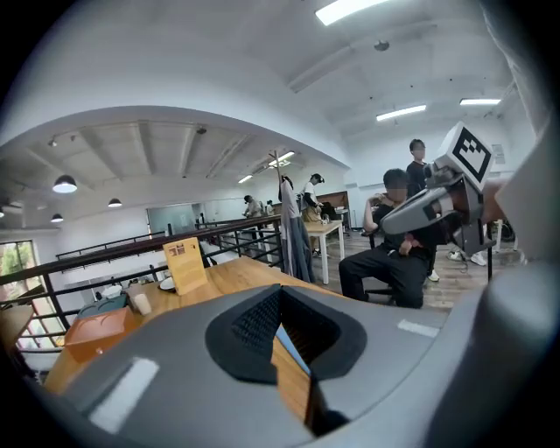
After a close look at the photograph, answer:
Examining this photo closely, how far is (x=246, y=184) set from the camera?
633.1 cm

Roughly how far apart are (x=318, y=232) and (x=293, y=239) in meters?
0.461

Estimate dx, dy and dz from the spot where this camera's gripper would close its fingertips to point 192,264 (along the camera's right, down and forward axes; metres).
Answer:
(-0.415, 0.153, 0.430)

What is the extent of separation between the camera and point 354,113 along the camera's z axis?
8.863ft

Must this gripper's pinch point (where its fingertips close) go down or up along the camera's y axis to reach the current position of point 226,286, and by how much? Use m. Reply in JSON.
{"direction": "down", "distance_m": 0.250}

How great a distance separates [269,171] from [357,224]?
415.4cm

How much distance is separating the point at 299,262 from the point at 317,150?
7.552ft

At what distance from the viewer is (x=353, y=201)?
13.925 ft

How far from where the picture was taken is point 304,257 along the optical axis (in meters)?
1.302

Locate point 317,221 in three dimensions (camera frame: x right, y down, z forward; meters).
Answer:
(0.679, 0.012, 2.251)

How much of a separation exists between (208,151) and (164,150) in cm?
153.8

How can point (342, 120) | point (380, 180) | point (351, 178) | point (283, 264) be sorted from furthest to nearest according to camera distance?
point (351, 178)
point (380, 180)
point (342, 120)
point (283, 264)

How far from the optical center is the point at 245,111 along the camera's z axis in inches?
52.29

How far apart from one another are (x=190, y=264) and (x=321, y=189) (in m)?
5.141

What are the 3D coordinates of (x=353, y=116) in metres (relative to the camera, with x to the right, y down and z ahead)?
(2.076, -2.908, 2.801)

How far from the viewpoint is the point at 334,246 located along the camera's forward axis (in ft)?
10.227

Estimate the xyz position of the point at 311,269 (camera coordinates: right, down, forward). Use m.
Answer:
(0.357, 0.513, 1.335)

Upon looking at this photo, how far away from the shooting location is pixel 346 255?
2418 mm

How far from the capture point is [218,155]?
14.604ft

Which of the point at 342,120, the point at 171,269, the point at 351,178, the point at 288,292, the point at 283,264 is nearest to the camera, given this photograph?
the point at 288,292

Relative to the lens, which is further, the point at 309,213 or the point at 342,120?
the point at 342,120

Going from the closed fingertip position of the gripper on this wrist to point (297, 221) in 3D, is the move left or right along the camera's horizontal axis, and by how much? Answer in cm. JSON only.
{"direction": "right", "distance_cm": 18.7}

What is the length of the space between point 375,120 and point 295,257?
14.670 ft

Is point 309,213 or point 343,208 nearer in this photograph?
point 309,213

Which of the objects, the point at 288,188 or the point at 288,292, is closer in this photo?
the point at 288,292

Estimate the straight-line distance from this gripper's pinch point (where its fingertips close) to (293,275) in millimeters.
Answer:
1304

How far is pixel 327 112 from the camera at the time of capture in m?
2.808
